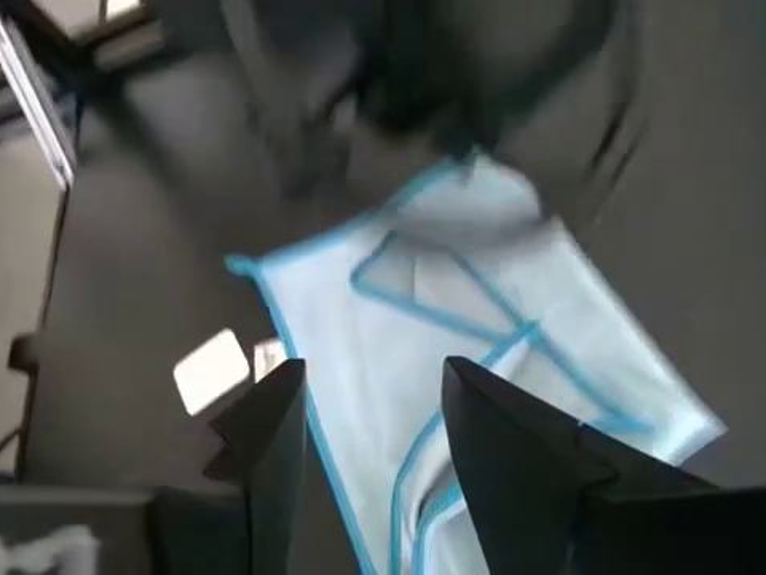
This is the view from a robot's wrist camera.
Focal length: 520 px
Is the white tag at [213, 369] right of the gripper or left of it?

Left, I think.

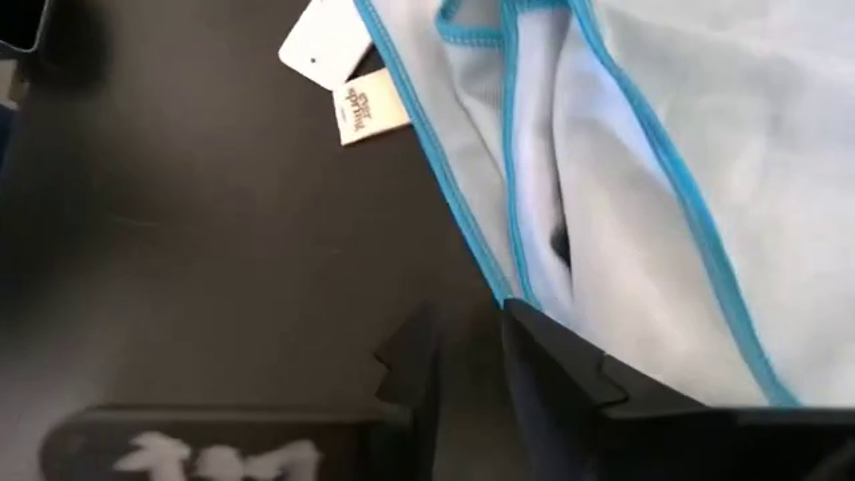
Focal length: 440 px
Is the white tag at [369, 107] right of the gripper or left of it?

Left, I think.

